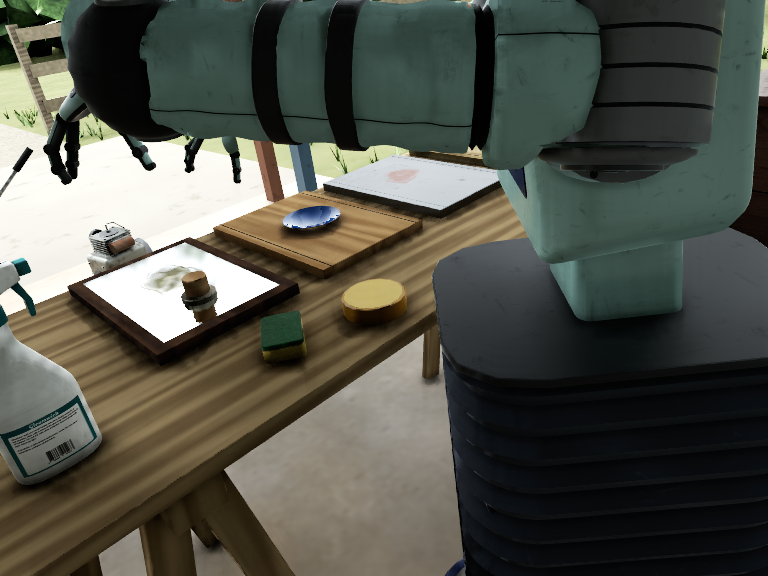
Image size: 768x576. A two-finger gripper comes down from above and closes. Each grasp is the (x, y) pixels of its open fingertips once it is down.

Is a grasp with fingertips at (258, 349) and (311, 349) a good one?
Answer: Yes

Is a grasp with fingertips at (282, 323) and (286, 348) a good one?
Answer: No

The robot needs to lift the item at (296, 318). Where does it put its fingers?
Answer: [[258, 346], [310, 335]]

